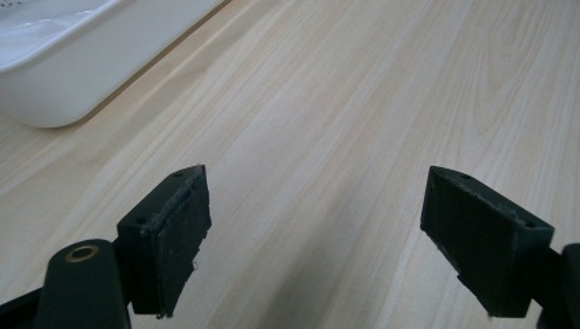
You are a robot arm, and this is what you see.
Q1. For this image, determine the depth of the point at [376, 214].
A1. About 15.4 cm.

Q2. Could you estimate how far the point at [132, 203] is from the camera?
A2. About 14.8 cm from the camera.

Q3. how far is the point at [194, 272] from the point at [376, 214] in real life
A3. 9.4 cm

